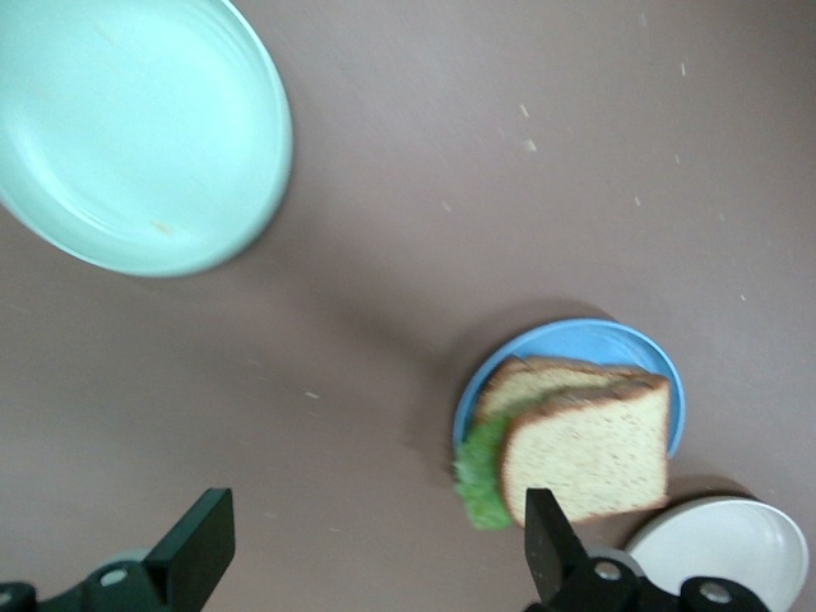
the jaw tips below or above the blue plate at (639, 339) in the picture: below
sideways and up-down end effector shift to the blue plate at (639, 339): 19.9 cm to the right, 1.7 cm up
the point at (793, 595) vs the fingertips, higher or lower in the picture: lower
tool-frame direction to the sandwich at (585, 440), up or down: down
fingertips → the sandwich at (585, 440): 27.1 cm
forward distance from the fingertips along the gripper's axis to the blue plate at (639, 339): 24.8 cm
